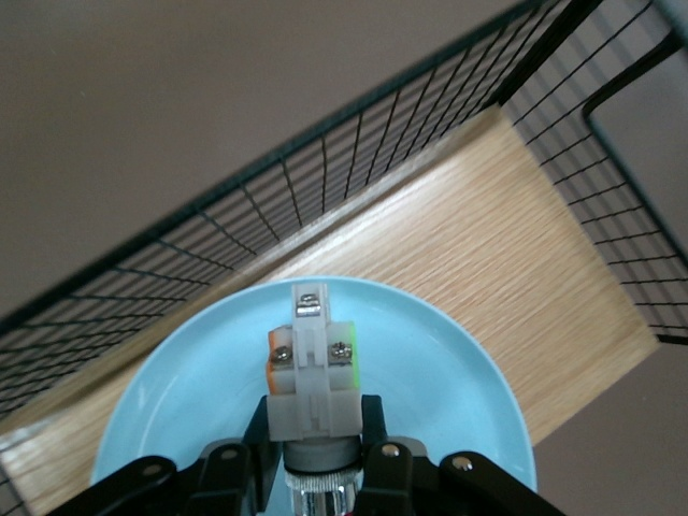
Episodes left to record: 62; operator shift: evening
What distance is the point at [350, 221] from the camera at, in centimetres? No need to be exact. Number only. 20
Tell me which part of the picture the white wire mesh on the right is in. The mesh is black, not white; it's at the upper right.
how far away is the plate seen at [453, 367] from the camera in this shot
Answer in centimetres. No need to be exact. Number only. 19
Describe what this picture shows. A gripper with white fingertips and black arms is over a light blue plate on a pale wooden surface, with black wire mesh around its edges.
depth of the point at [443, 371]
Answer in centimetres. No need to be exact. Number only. 19
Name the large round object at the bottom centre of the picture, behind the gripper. A light blue plate
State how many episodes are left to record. There are 62 episodes left to record.
